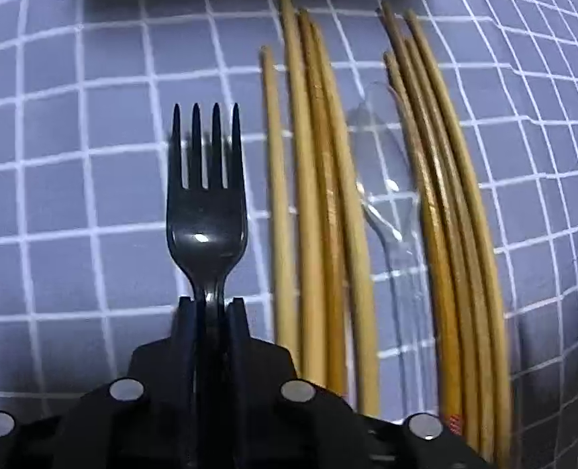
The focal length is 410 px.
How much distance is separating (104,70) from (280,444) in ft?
0.446

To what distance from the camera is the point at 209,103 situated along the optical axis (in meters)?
0.140

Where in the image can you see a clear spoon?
[389, 186]

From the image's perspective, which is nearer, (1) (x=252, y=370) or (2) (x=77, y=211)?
(1) (x=252, y=370)

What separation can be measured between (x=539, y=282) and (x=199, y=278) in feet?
0.481

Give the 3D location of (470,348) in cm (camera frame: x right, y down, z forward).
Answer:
(7.1, 4.4, 14.4)

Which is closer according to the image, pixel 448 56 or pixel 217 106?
pixel 217 106

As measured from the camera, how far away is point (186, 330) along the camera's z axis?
0.103 m

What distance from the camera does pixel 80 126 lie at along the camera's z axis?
12.9cm

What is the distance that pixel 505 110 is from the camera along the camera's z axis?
0.170m

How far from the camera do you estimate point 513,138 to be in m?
0.169

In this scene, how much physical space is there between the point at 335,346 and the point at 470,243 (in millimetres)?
66

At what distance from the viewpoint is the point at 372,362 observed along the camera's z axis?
0.136m

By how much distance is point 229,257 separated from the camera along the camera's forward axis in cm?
12.9

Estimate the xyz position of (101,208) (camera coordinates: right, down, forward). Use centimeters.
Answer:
(-6.2, -0.8, 12.7)

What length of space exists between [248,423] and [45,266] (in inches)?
3.52

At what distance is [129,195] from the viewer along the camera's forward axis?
12.9 centimetres

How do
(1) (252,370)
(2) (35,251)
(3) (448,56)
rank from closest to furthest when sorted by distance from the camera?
(1) (252,370)
(2) (35,251)
(3) (448,56)
